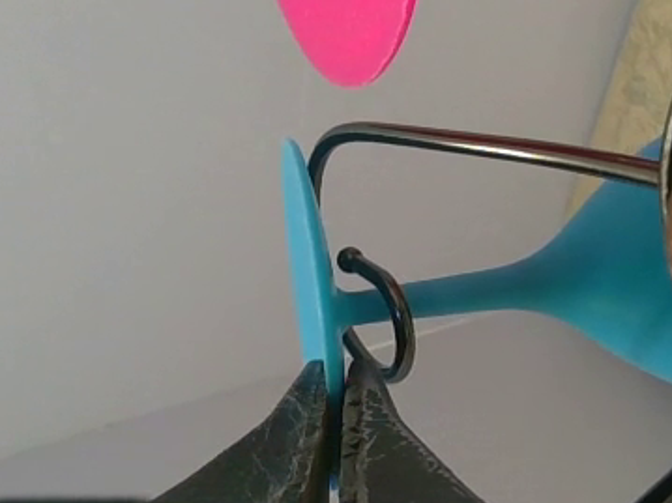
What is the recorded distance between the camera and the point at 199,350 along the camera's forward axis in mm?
527

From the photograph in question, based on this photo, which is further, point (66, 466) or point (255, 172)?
point (66, 466)

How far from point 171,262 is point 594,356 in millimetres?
360

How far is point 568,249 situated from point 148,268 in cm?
35.1

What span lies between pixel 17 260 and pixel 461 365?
13.48 inches

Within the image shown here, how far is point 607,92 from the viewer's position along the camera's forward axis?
53.0 centimetres

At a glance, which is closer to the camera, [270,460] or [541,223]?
[270,460]

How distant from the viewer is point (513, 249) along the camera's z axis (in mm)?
611

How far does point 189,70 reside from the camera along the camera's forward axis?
40.1cm

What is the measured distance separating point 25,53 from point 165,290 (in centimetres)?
17.6

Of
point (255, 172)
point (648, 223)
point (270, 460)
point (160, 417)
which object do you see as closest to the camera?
point (270, 460)

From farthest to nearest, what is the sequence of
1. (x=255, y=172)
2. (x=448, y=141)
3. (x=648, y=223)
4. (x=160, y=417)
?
(x=160, y=417)
(x=255, y=172)
(x=648, y=223)
(x=448, y=141)

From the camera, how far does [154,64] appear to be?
0.392m

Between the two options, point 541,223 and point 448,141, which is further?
point 541,223

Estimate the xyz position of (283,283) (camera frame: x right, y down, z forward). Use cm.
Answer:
(-3.6, 2.3, 52.2)

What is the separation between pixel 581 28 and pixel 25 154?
0.361 m

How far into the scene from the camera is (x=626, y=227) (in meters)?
0.153

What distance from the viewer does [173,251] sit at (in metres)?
0.468

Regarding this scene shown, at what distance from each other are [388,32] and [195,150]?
1.094 ft

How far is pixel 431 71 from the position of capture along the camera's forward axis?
465 mm

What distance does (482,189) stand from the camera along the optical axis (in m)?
0.550

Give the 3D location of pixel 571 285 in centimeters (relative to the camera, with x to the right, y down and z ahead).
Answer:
(5.2, 0.7, 15.8)

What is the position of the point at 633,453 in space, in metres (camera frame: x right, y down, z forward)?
(0.223, 0.152, 0.529)
